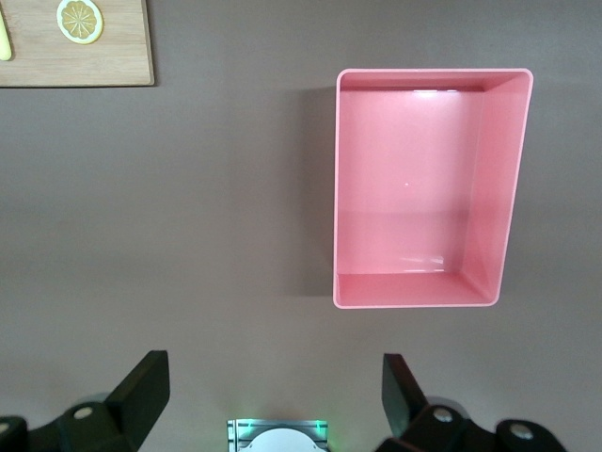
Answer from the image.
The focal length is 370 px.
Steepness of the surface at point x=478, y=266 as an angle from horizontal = 87 degrees
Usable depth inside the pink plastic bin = 95 mm
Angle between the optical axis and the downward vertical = 16 degrees
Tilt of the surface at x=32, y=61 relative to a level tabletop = 2 degrees
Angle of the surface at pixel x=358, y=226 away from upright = 90 degrees
